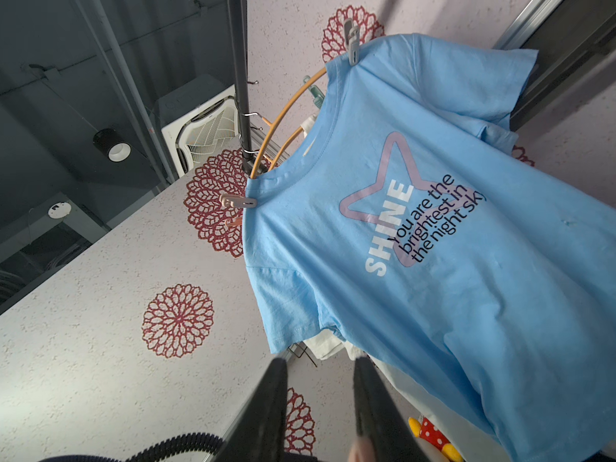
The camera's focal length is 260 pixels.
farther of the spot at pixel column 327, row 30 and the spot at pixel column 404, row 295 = spot at pixel column 327, row 30
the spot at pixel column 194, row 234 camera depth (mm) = 772
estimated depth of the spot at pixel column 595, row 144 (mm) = 389
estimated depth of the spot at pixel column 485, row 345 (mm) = 358
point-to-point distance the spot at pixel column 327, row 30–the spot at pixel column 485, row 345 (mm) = 608
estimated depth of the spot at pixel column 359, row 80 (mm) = 363
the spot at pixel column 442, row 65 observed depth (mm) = 329
